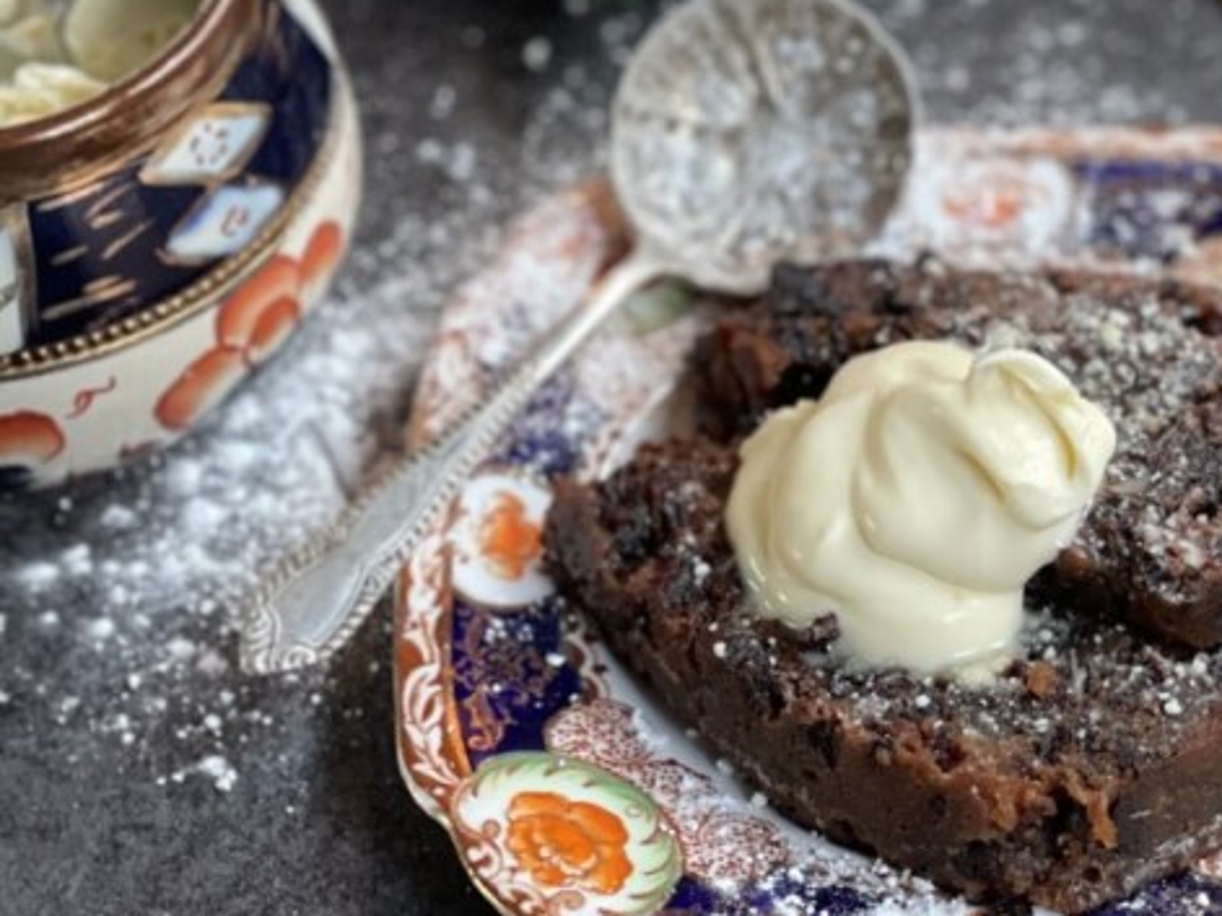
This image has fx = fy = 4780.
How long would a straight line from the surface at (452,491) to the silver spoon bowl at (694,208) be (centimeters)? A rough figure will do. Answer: Estimated: 7 cm.
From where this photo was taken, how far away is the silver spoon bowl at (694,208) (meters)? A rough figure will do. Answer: Roughly 0.74 m from the viewpoint.
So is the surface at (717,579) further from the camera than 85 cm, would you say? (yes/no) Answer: no
